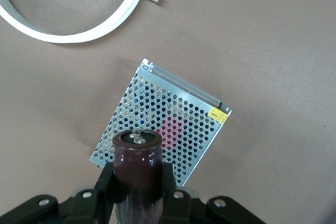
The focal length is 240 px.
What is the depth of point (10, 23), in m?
0.232
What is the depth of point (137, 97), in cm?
22.8
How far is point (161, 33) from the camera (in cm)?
25.3
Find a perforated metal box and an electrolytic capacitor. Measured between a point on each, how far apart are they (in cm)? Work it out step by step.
Perforated metal box: pixel (164, 123), depth ~ 23.6 cm
Electrolytic capacitor: pixel (137, 166), depth ~ 13.4 cm
Gap in the image plane ~ 2.3 cm
Depth gap = 23.6 - 13.4 = 10.2 cm
Total distance = sqrt(gap in the image plane**2 + depth gap**2) = sqrt(2.3**2 + 10.2**2) = 10.5 cm
